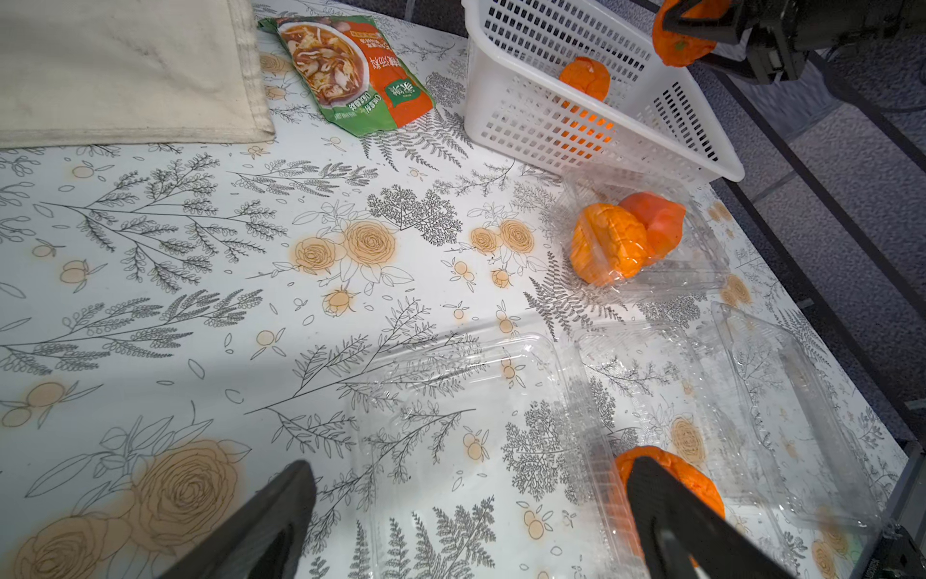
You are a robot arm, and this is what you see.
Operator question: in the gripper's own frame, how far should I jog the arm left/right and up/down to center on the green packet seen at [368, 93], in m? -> left 0.099 m, up 0.104 m
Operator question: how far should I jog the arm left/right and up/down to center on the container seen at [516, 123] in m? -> right 0.050 m, up 0.078 m
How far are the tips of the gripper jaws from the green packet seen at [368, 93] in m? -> 0.339 m
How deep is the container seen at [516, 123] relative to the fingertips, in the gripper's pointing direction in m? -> 0.308 m
